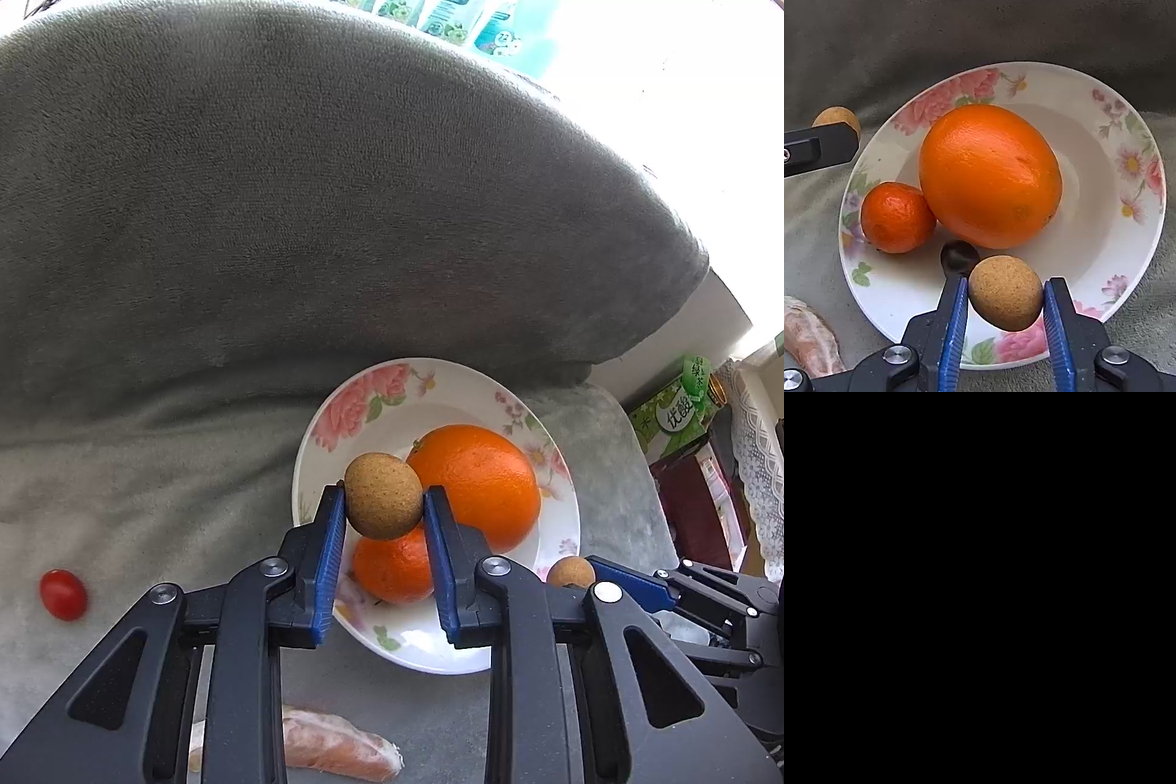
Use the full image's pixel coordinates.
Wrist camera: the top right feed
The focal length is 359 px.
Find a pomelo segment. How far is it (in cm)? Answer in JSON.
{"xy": [799, 335], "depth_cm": 17.5}
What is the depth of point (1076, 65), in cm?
21.5
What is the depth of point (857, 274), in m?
0.178
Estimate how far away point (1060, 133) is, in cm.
20.8
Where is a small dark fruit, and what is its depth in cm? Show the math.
Pixel: (956, 258)
Edge pixels: (940, 261), (979, 255)
Size in pixels = sqrt((979 - 940)**2 + (261 - 255)**2) = 39 px
Real size ~ 2.0 cm
Depth = focal length * real size / size in pixels = 359 * 2.0 / 39 = 18.4 cm
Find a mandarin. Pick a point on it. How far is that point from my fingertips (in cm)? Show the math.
Where the fingertips would meet: at (1003, 294), depth ~ 12.9 cm
Mandarin: at (898, 217), depth ~ 17.1 cm
Ahead = object depth - fingertip depth = 17.1 - 12.9 = 4.2 cm
Right of the fingertips ~ -5.1 cm
Down from the fingertips ~ -2.6 cm
Total distance = sqrt(ahead**2 + right**2 + down**2) = sqrt(4.2**2 + (-5.1)**2 + (-2.6)**2) = 7.1 cm
